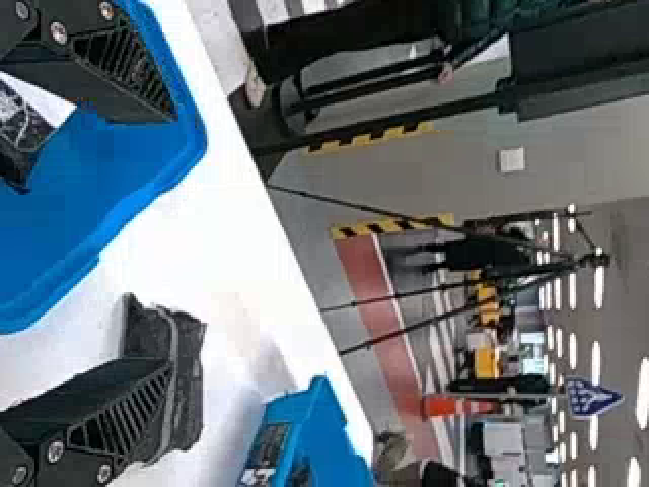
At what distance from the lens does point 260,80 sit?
7.321 feet

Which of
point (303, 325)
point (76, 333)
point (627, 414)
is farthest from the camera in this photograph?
point (627, 414)

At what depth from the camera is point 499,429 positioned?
26.482ft

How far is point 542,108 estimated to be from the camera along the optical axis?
155.7 centimetres

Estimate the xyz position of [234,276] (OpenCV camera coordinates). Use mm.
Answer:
(-109, 40, 531)

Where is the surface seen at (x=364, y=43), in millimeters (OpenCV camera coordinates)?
(191, -971, 2116)

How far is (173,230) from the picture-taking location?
446 mm

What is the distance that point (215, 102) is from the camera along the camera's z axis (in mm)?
533

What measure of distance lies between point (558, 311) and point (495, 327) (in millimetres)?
1375

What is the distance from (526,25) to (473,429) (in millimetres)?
8212

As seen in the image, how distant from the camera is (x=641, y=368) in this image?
17.421 feet

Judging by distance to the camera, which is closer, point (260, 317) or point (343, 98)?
point (260, 317)

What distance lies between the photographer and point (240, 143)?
572 millimetres

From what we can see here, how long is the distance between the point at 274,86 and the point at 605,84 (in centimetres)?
158.2

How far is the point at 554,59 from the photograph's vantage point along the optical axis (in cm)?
141.5

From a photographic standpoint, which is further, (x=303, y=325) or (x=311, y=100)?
(x=311, y=100)

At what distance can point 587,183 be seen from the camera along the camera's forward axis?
2335 millimetres

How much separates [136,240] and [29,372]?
0.140m

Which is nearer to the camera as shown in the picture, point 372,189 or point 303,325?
point 303,325

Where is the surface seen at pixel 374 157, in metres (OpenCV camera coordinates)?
(0.291, -0.506, 2.568)

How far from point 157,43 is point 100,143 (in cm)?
9.3

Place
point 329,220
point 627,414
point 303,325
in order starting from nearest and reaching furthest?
point 303,325
point 329,220
point 627,414

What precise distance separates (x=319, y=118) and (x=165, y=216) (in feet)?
8.036
